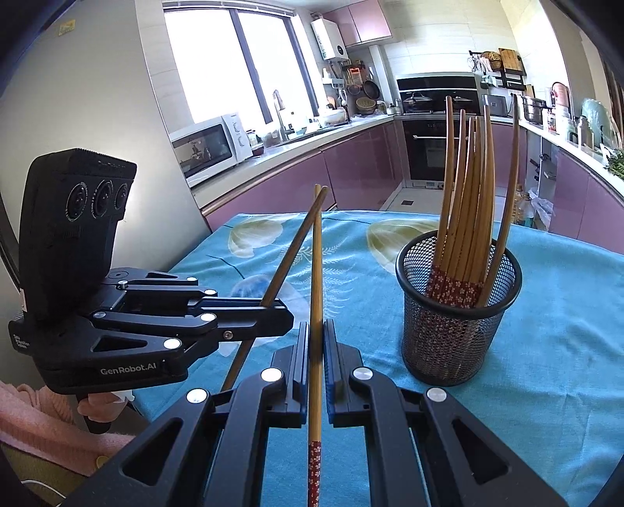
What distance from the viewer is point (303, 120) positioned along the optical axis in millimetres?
1674

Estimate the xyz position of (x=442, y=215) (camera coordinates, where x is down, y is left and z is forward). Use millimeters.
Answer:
(-40, -95, 155)

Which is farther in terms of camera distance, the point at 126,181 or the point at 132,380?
the point at 126,181

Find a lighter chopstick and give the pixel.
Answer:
[316, 304]

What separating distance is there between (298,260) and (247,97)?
1712 mm

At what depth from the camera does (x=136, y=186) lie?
41.8 cm

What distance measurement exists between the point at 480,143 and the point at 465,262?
0.09m

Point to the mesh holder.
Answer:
[456,312]

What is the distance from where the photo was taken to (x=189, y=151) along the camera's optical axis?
765 millimetres

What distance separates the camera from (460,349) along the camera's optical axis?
0.13m

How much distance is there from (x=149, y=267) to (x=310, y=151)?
0.89 m

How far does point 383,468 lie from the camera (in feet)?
0.13

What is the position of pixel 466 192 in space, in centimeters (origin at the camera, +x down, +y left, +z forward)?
(-5.7, -11.2, 14.2)

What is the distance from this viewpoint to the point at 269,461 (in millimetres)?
145

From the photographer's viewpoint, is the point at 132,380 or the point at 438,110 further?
the point at 438,110

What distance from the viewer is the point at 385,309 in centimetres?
24.7

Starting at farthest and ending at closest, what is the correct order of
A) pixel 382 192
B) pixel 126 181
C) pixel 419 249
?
pixel 382 192 → pixel 419 249 → pixel 126 181

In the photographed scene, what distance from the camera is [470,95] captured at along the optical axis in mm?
1489

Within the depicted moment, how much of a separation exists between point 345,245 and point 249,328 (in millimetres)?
263
